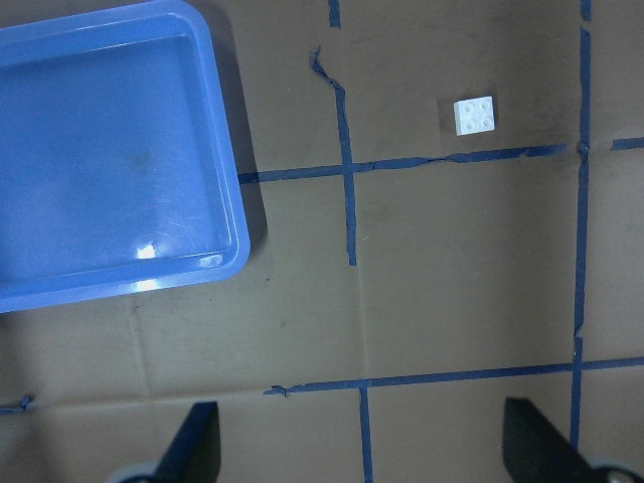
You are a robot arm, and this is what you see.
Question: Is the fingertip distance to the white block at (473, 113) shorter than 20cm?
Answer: No.

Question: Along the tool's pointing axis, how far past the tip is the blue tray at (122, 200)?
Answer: About 0.33m.

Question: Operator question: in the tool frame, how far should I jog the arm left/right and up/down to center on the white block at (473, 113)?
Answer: Right by 0.13m; up by 0.15m.

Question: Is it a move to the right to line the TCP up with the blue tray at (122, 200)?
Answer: No.

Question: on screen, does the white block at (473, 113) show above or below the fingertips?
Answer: Above.

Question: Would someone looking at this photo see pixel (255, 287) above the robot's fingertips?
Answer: Yes.

